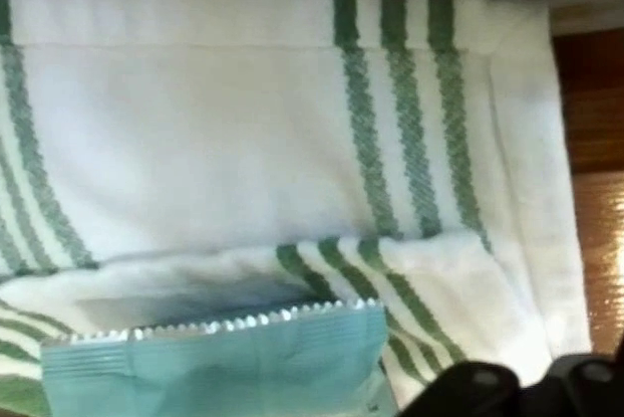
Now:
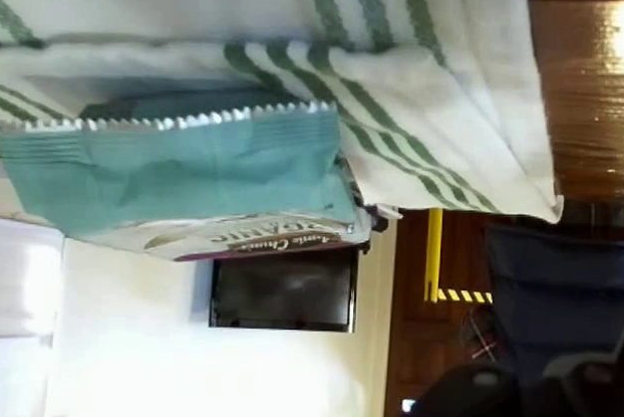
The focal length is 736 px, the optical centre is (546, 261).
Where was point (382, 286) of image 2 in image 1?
out of view
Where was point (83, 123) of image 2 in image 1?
[130, 333]
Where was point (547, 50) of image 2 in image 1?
[586, 229]
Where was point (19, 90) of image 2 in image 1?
[67, 322]
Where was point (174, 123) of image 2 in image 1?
[221, 326]
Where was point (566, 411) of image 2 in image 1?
on the gripper
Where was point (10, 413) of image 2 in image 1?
out of view
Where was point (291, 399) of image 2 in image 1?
out of view
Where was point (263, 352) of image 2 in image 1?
out of view
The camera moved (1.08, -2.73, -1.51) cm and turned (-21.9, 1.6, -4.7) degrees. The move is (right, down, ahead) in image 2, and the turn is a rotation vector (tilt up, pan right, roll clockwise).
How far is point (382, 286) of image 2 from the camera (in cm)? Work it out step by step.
Match in image 1: out of view, so can't triangulate
Depth by eye ≈ 560.5 cm
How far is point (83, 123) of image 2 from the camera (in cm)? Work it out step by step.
Match in image 1: (130, 333)
Lens distortion: small
Without the rotation = (130, 333) rotated by (21.9, -1.6, 4.7) degrees = (89, 6)
Shift in y = 6 − 123 = -117 px
Pixels from centre = 6 − 261 = -255 px
Depth = (focal length × move down − pixels from centre × move ahead) ÷ shift = (736 × (-2.73) − (-255) × (-1.51)) ÷ (-117) = (-2009.28 − 385.05) ÷ (-117) = -2394.33 ÷ (-117) = 20.5 cm
